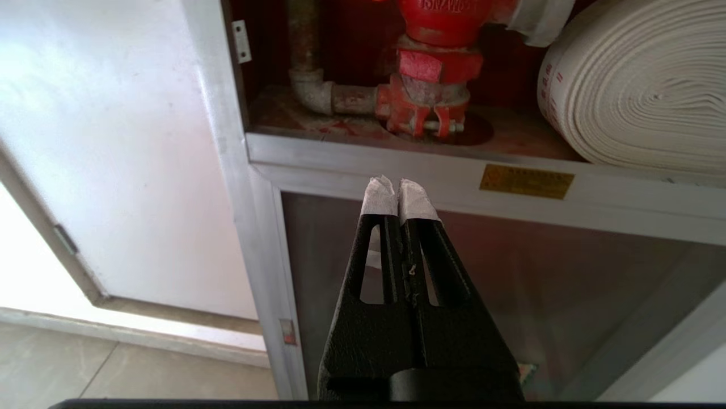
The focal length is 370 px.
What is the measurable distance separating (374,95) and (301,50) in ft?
0.32

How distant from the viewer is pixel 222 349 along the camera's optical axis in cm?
116.1

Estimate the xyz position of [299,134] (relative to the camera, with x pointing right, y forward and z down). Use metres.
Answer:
(-0.073, 0.418, -0.083)

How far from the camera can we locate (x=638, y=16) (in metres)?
0.33

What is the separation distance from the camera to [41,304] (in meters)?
1.17

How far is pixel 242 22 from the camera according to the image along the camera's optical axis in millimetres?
365

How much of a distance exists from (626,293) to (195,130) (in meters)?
0.74

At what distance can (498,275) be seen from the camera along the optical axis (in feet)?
1.65

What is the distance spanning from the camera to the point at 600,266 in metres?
0.46

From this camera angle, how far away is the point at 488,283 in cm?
51.7

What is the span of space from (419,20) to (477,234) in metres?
0.25

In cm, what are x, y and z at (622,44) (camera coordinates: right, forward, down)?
(23.9, 34.2, -15.2)

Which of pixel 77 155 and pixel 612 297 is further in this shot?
pixel 77 155

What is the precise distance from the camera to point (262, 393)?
1.14 metres

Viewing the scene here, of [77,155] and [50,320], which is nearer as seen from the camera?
[77,155]

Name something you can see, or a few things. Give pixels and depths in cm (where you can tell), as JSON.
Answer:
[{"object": "dark glass panel", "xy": [510, 273]}, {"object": "valve", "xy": [437, 56], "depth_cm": 37.4}, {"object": "yellow label", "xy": [526, 180], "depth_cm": 39.9}]

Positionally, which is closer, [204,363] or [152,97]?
[152,97]

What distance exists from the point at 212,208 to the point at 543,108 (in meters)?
0.67
